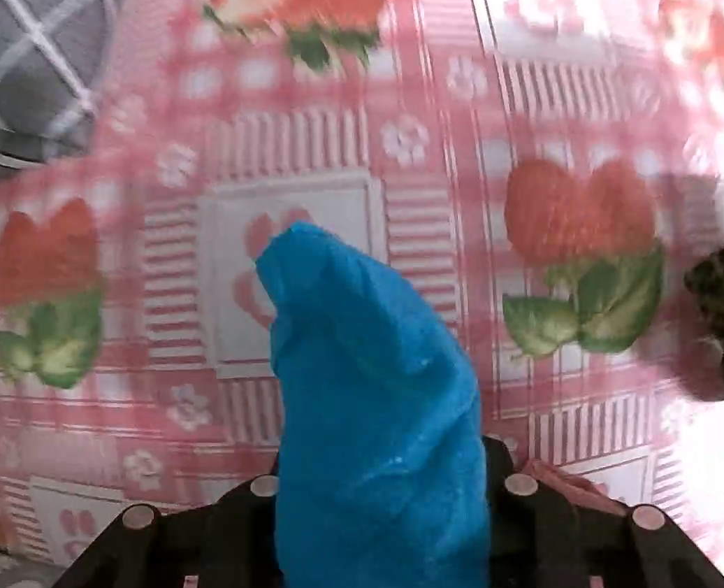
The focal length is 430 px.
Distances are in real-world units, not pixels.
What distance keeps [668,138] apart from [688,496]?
18.4 cm

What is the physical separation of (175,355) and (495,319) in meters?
0.126

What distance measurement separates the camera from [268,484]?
81 mm

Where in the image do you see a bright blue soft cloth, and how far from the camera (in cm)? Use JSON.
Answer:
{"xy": [374, 414], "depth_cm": 7.5}

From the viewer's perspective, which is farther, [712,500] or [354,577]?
[712,500]

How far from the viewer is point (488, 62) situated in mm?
161

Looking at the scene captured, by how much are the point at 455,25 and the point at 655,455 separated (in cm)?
22.0

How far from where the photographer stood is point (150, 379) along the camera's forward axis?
159 mm

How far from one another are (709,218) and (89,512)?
336 mm

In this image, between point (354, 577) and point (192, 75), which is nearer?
point (354, 577)

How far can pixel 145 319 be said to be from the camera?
15.9cm

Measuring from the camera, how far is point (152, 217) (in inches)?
6.30

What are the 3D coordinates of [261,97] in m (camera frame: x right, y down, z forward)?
(-0.043, -0.081, 0.161)

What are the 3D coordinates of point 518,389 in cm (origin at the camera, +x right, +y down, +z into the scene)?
(6.1, 3.8, 15.9)

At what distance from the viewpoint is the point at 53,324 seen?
0.159 m

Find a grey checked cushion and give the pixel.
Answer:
(4, 36)

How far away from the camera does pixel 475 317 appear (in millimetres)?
159

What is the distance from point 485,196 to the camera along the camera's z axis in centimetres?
16.0

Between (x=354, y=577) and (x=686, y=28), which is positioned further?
(x=686, y=28)
